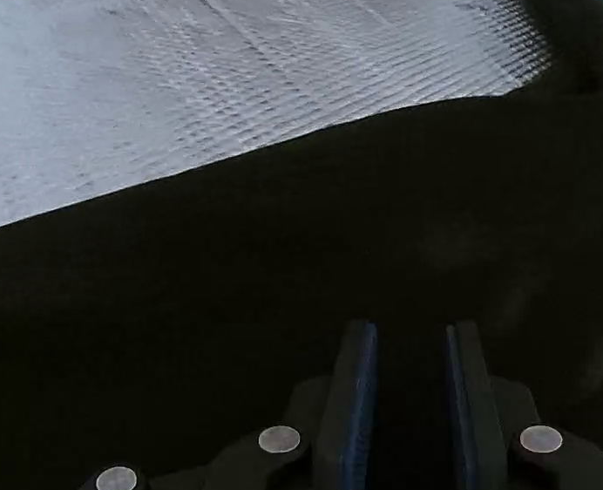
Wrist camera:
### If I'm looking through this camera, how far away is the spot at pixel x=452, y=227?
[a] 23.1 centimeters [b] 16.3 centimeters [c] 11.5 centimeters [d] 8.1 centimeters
[b] 16.3 centimeters

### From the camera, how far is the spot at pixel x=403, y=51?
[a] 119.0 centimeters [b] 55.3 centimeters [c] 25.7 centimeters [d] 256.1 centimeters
[c] 25.7 centimeters

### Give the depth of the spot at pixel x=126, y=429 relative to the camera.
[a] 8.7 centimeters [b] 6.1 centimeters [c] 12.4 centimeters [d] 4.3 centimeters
[c] 12.4 centimeters

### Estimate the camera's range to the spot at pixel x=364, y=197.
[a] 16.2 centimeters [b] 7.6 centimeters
[a] 16.2 centimeters

